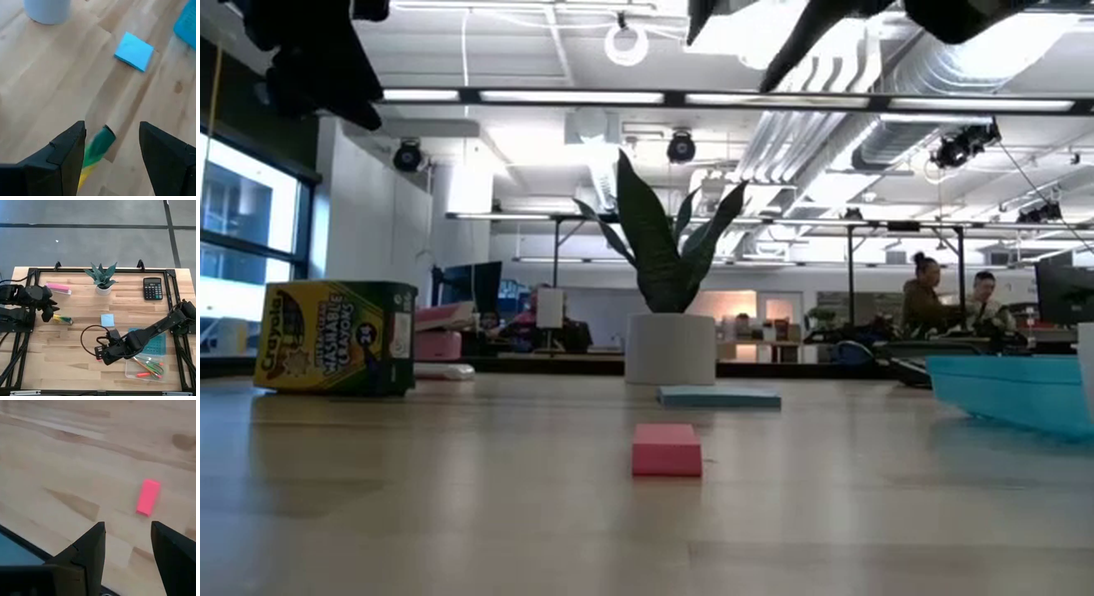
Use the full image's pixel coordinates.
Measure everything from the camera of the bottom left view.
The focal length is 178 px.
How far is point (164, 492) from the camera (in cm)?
22.9
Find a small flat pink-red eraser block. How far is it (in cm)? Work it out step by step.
Pixel: (147, 497)
Edges: (143, 515), (152, 480)
Size in the image = √((152 − 143)² + (515 − 480)²) = 36 px
Physical size ≈ 4.9 cm
Depth = focal length × physical size ÷ size in the image = 178 × 4.9 ÷ 36 = 24.2 cm
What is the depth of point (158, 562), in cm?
9.3
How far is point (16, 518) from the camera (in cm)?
36.4
